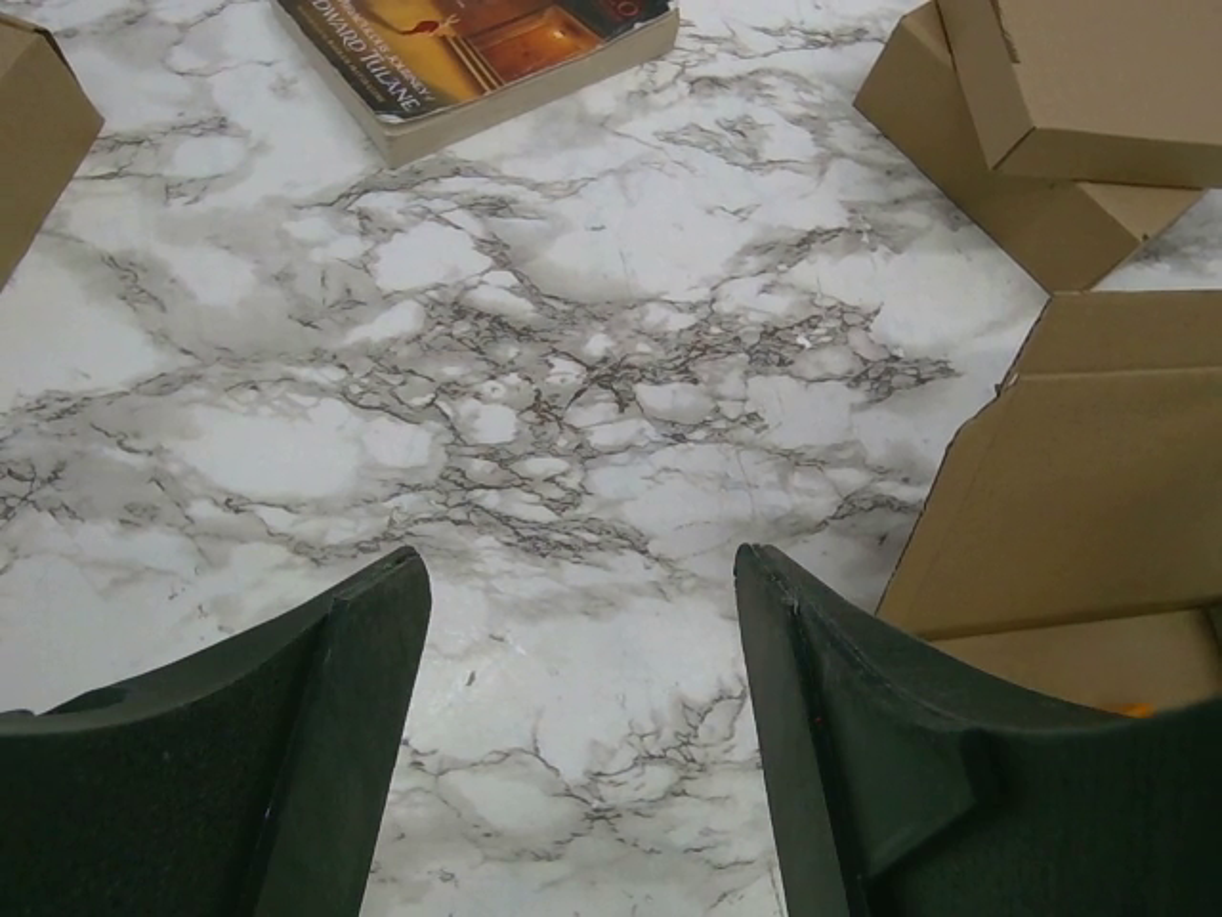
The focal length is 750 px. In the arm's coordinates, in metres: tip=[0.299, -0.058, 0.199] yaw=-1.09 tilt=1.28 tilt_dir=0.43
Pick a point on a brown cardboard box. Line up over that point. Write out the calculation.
Brown cardboard box: pixel (1072, 230)
Going straight down, the gripper lands at: (527, 680)
Gap right in the image ≈ 0.289 m
Gap up in the image ≈ 0.237 m
Image right, in the arm's axes = (cos(yaw), sin(yaw)) = (cos(-1.09), sin(-1.09)) = (0.462, -0.887)
Image up, in the arm's axes = (-sin(yaw), cos(yaw)) = (0.887, 0.462)
Move = gap right × image right + gap up × image up = 0.289 × (0.462, -0.887) + 0.237 × (0.887, 0.462) = (0.344, -0.147) m
New position = tip + move = (0.299, -0.058) + (0.344, -0.147) = (0.643, -0.205) m
Length of the move = √(0.344² + (-0.147)²) = 0.374 m
Lined up already (within 0.02 m)? 0.374 ≥ 0.02, so no
